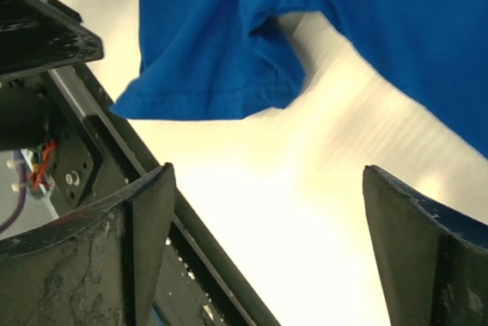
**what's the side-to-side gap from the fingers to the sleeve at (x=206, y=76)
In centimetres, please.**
4.2 centimetres left.

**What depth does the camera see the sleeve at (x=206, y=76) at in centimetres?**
Approx. 24.0 centimetres.

